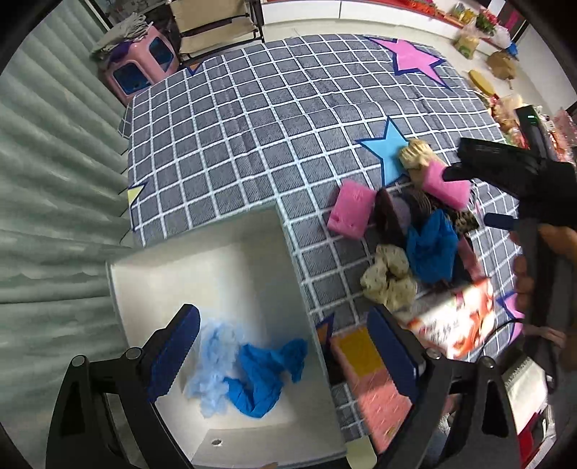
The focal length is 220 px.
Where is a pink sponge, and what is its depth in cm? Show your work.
Location: (355, 201)
Opposite edges: (335, 203), (369, 216)
Span in pixels = √((369 - 335)² + (216 - 203)²) = 36 px
Real span ≈ 4.4 cm
Distance from the camera = focal length · real span / span in pixels = 220 · 4.4 / 36 = 26.9 cm
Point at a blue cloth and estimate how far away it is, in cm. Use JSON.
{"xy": [255, 398], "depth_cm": 21.7}
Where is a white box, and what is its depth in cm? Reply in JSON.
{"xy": [231, 267], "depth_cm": 27.5}
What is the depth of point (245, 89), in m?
0.306
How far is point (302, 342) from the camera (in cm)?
23.8
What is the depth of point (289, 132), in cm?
29.0
